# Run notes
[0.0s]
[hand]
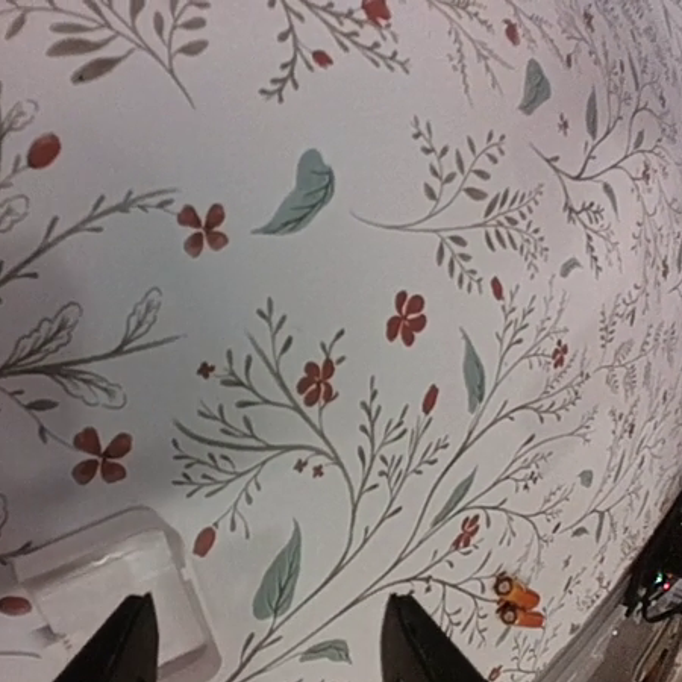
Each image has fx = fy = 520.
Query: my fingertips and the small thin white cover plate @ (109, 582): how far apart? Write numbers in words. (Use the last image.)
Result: Four centimetres
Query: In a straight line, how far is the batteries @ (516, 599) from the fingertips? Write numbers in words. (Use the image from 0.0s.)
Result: Nineteen centimetres
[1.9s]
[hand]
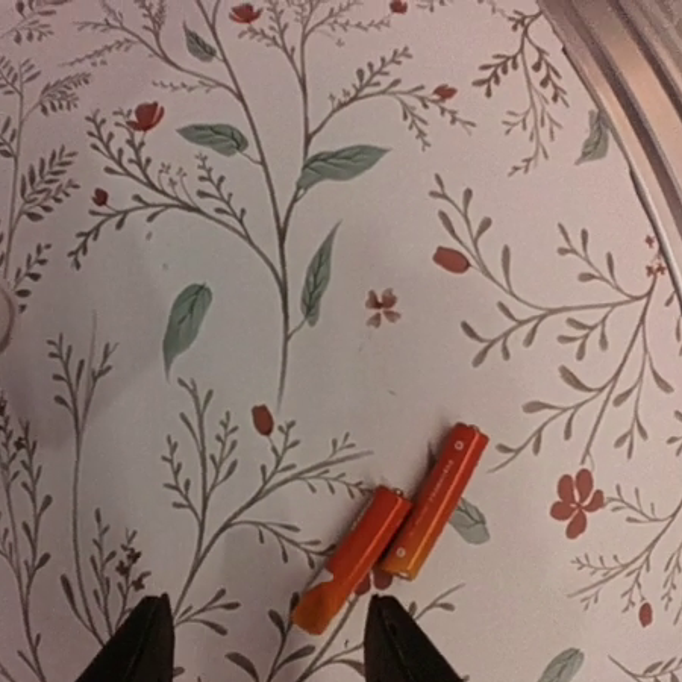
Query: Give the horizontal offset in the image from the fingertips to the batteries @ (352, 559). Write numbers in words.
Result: Two centimetres right
